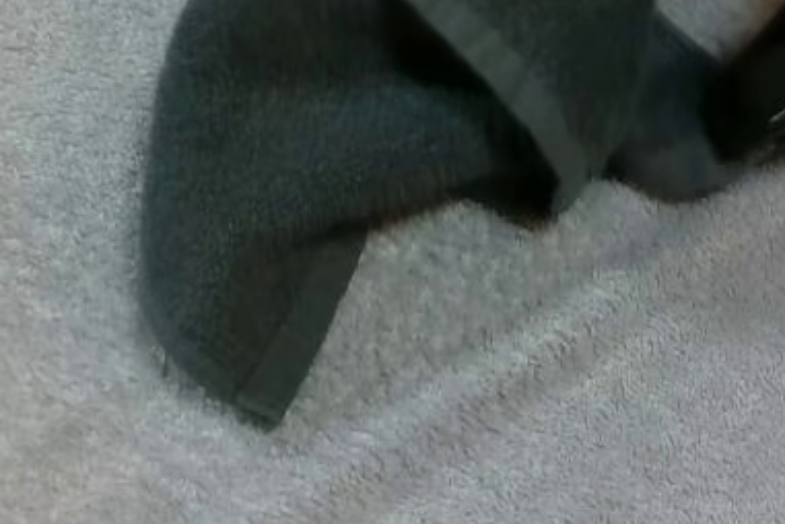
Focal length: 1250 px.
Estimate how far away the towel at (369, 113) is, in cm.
38.3
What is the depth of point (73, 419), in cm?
33.8
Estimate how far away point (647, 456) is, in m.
0.362
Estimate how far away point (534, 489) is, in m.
0.352
